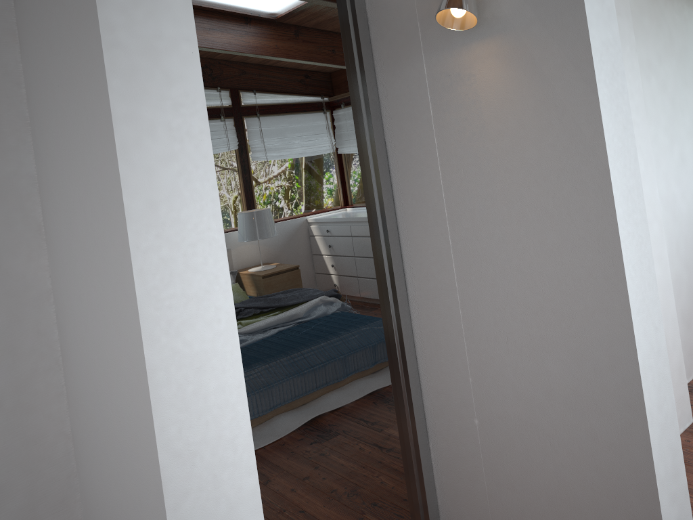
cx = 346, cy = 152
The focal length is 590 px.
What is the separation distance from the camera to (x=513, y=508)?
1777mm

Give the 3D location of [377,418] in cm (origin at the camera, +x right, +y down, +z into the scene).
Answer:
(17, 149, 332)

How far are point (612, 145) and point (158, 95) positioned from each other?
3.60ft

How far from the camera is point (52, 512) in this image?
1263 mm

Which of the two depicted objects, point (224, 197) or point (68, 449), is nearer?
point (68, 449)

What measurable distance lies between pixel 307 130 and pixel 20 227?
18.6ft

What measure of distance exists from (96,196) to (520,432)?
140cm

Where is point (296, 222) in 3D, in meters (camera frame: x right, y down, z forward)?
(-0.55, 0.78, 6.58)

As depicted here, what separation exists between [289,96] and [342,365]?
3.70 metres

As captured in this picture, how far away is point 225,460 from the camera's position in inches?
37.2

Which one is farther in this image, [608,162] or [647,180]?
[647,180]

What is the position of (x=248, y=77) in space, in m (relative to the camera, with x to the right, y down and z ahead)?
(-1.09, -0.84, 6.58)

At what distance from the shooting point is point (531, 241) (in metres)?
1.63

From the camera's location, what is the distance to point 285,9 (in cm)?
486

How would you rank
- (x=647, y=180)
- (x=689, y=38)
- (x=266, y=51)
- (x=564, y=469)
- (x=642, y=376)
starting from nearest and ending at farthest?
(x=642, y=376) → (x=564, y=469) → (x=647, y=180) → (x=689, y=38) → (x=266, y=51)

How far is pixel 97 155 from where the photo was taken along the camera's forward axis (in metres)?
0.96

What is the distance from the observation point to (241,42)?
16.2 feet

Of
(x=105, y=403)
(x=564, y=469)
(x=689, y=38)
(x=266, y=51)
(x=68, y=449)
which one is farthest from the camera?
(x=266, y=51)

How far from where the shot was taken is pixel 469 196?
1786 millimetres

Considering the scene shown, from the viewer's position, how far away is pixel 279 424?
11.1 ft

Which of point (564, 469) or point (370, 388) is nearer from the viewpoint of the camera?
point (564, 469)

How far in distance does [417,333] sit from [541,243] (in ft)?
2.04

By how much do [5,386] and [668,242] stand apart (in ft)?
10.4
